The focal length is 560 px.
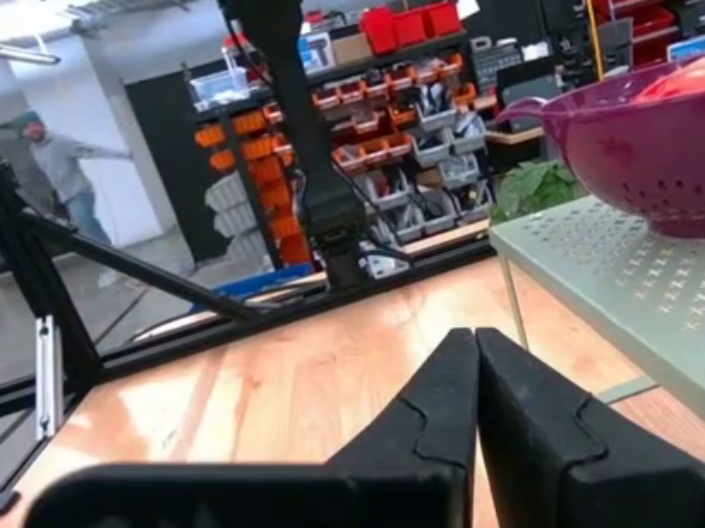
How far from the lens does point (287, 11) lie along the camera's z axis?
2.035 feet

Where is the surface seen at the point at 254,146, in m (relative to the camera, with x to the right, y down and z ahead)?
(-0.451, -0.553, 2.669)

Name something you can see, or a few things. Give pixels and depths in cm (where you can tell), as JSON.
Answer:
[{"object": "elongated orange-red fruit", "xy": [686, 81]}, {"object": "person", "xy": [59, 156], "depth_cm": 486.0}]

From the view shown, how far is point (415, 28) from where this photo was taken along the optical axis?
85.11 inches

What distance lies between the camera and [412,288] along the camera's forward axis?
0.728 meters

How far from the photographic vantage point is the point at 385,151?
2.306m

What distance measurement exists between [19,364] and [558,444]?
3533mm

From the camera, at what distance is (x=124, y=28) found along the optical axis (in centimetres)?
464.6

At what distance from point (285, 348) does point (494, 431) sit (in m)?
0.606

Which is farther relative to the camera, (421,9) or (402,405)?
(421,9)

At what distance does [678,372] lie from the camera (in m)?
0.160

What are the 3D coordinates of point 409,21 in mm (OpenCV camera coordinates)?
(225, -957, 2157)

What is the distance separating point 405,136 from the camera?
230.3 cm

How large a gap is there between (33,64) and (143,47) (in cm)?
86.2

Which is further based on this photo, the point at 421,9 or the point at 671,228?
the point at 421,9

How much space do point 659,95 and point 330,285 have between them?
591mm

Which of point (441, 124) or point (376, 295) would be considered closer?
point (376, 295)

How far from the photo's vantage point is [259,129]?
2648 millimetres
